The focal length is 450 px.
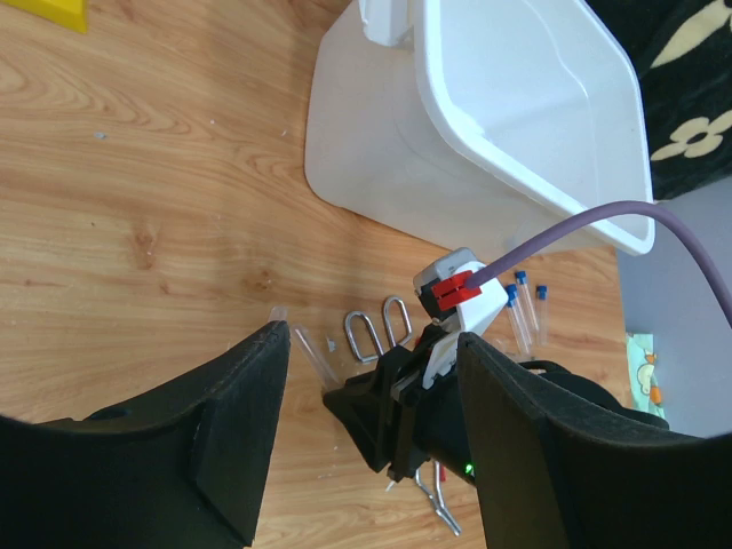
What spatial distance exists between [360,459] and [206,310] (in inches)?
7.34

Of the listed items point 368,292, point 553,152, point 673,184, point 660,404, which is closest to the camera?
point 368,292

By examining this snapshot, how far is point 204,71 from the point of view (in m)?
0.356

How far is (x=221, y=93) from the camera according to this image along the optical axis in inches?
14.29

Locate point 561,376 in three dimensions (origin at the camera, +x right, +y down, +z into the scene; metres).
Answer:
(0.089, 0.046, 0.210)

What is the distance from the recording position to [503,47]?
46.1 centimetres

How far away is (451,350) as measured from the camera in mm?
265

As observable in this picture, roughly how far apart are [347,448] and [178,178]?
0.846 ft

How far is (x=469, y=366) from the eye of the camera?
0.125m

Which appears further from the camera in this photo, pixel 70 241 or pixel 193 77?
pixel 193 77

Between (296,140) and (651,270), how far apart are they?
0.751 meters

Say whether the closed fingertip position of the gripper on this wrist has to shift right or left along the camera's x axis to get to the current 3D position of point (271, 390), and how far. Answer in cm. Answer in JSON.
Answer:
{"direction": "left", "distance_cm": 2.8}

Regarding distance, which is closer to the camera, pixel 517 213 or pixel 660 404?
pixel 517 213

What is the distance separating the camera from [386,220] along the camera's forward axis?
431 millimetres

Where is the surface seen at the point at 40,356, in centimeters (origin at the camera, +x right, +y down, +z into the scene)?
(-19.7, 4.6, 26.1)

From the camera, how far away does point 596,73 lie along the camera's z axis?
487 mm

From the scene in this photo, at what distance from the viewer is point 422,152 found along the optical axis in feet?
0.986

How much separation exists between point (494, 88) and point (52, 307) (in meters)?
0.484

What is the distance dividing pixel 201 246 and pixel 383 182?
147 mm

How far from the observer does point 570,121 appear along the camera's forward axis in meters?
0.521

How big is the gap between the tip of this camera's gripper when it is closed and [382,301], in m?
0.287

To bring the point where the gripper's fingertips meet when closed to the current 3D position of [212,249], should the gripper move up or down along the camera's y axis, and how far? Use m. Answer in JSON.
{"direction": "up", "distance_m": 0.040}

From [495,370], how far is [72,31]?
35.8 cm

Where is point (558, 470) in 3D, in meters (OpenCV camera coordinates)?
(0.028, 0.028, 0.066)

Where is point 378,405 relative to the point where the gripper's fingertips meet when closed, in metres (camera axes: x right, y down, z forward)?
(0.004, 0.071, 0.167)

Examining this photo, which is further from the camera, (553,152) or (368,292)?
(553,152)

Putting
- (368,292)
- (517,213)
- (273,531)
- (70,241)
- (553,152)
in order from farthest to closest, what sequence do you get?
(553,152)
(368,292)
(517,213)
(273,531)
(70,241)
